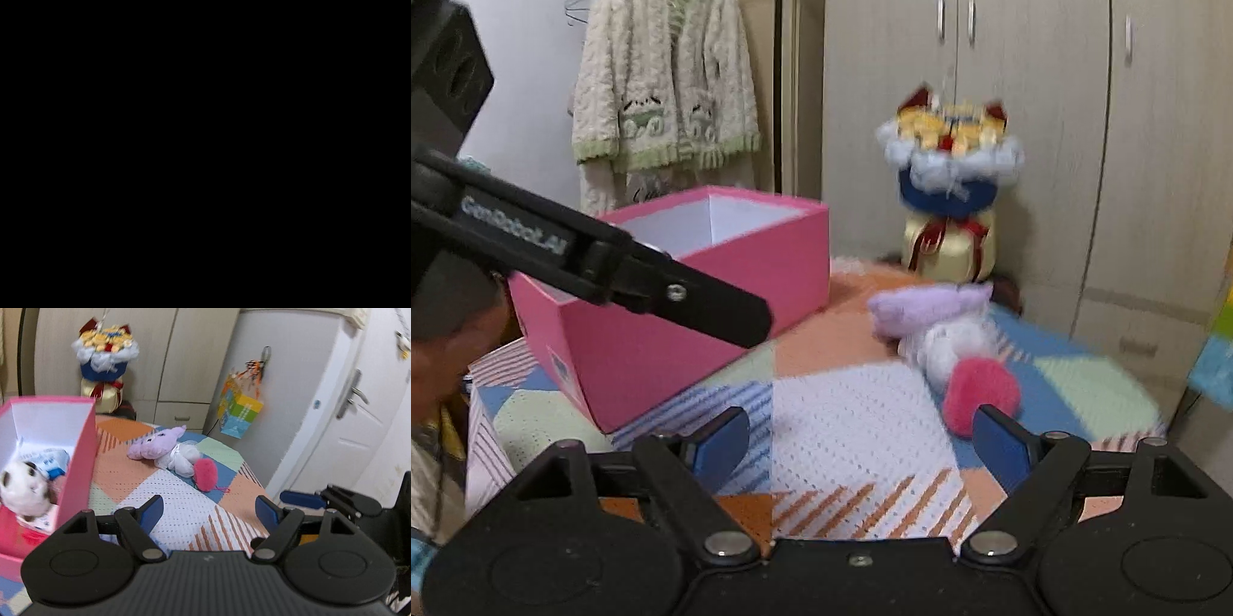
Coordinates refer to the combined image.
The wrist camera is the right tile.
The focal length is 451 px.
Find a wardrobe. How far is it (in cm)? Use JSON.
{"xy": [1031, 74], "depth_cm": 84.4}
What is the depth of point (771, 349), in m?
0.418
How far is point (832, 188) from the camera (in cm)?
118.2
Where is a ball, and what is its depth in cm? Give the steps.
Location: (977, 390)
Edge pixels: (941, 410), (1013, 375)
Size in the image = sqrt((1013 - 941)**2 + (410 - 375)**2) = 80 px
Real size ~ 5.9 cm
Distance = focal length * real size / size in the image = 451 * 5.9 / 80 = 33.3 cm
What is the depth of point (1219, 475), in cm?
58.2
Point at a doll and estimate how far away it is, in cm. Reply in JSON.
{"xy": [935, 320], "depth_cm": 37.2}
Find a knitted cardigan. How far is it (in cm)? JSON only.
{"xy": [664, 86], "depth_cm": 101.3}
